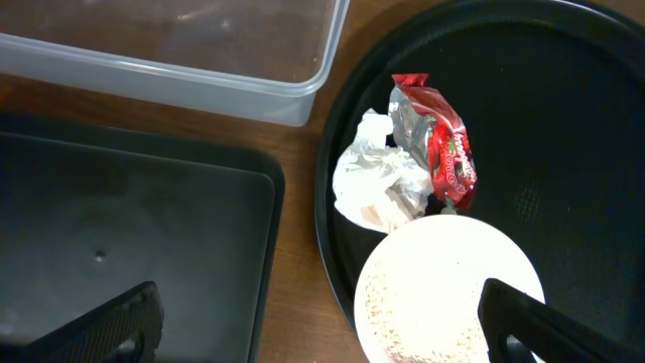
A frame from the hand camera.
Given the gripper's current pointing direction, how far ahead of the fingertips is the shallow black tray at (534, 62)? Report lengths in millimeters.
approximately 243 mm
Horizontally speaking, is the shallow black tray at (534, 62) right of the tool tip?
yes
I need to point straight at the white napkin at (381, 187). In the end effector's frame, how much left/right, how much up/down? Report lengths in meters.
right: 0.042 m / down: 0.034 m
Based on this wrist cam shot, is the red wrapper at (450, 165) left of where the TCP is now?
no
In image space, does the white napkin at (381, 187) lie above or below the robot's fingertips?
above
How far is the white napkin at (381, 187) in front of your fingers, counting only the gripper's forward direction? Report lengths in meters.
approximately 0.137 m
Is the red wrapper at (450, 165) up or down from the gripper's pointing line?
down
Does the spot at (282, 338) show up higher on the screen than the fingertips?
no
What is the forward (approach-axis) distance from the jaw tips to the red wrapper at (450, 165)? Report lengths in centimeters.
approximately 14.5 cm
